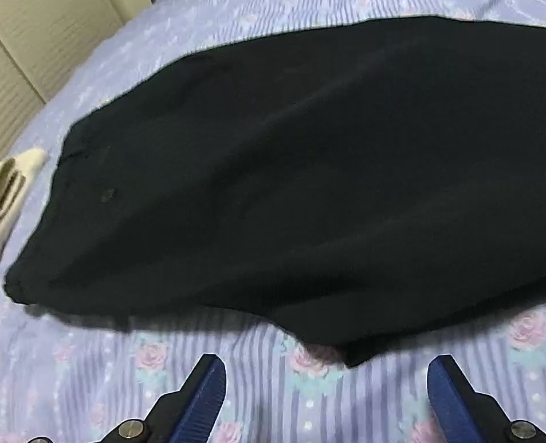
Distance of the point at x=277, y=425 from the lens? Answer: About 139 millimetres.
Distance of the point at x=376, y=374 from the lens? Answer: About 133 millimetres.
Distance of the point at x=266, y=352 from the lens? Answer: About 159 millimetres.
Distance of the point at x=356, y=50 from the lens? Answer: About 260 millimetres.
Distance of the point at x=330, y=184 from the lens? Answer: About 179 millimetres.
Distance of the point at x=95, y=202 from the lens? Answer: About 279 millimetres.
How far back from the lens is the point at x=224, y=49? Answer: About 310 millimetres.
